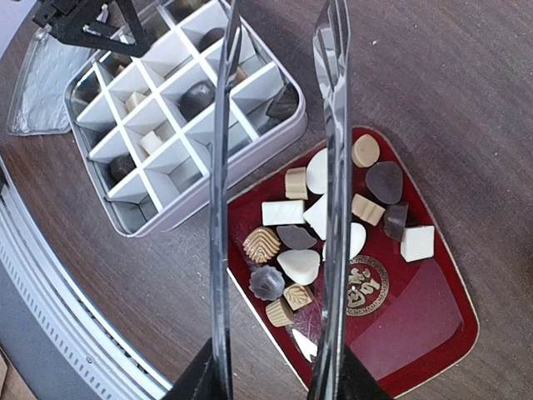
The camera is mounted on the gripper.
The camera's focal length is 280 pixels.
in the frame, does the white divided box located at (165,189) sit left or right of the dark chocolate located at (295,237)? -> Left
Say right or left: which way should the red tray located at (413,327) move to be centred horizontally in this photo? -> Left
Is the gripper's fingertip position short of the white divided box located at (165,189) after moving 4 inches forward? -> Yes
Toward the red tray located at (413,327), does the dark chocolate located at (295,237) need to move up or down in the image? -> Down
